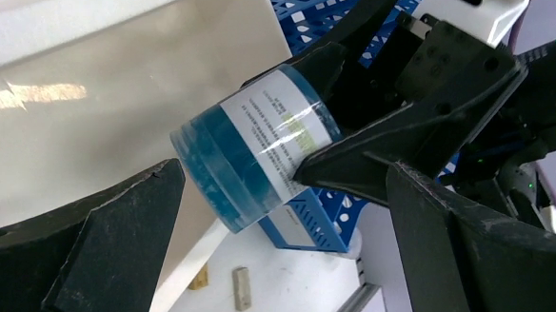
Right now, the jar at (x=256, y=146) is 1 inch from the gripper tips.
